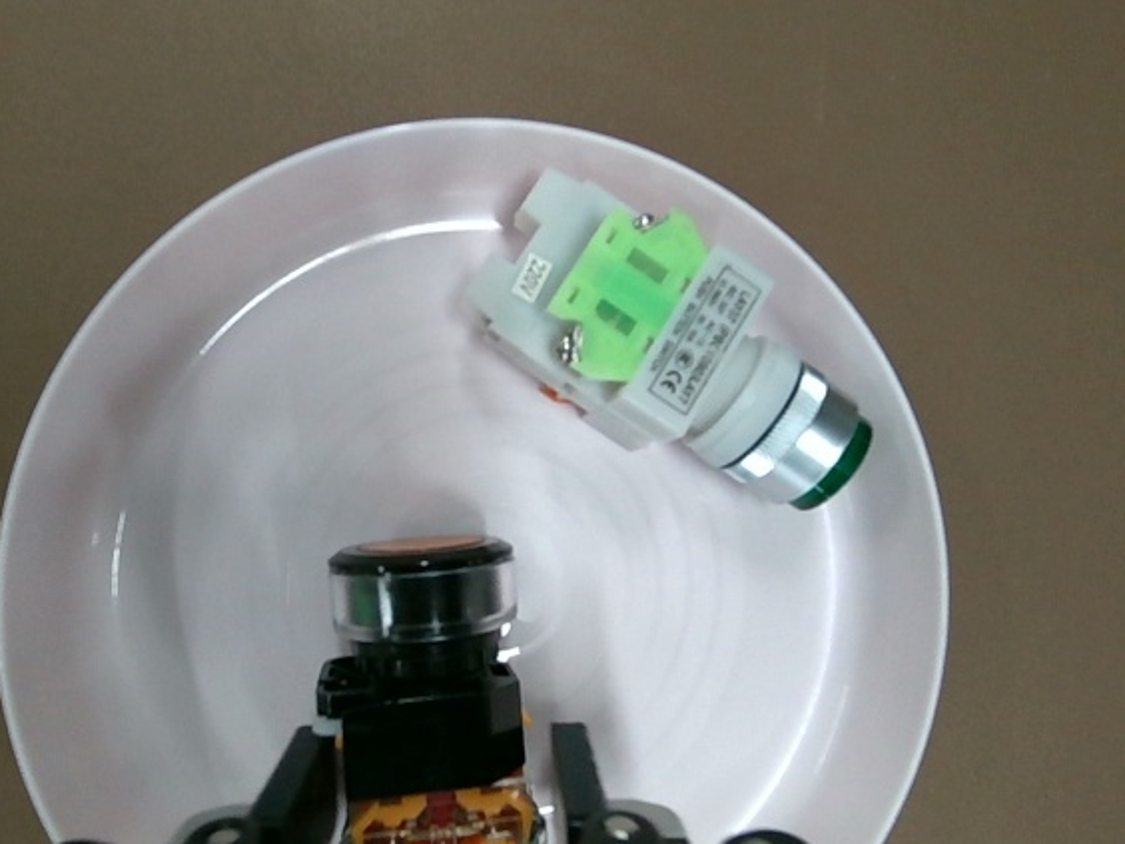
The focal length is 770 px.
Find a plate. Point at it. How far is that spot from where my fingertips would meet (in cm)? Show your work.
Where the fingertips would meet: at (440, 763), depth ≈ 16.4 cm
Plate: at (284, 394), depth ≈ 15.9 cm
Ahead = object depth − fingertip depth = 15.9 − 16.4 = -0.5 cm
Right of the fingertips ≈ -3.2 cm
Down from the fingertips ≈ -7.8 cm
Straight-line distance = √(ahead² + right² + down²) = √((-0.5)² + (-3.2)² + (-7.8)²) = 8.4 cm
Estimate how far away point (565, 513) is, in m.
0.166
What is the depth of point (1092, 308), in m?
0.187
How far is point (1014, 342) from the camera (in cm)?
18.4
